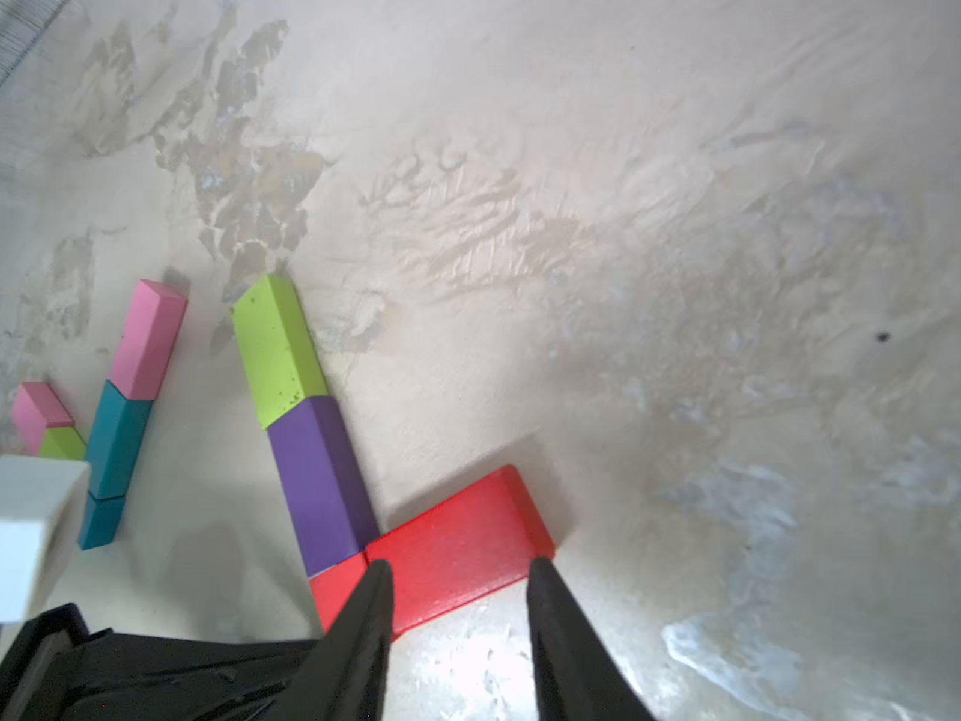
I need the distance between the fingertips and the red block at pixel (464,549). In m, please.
0.036 m
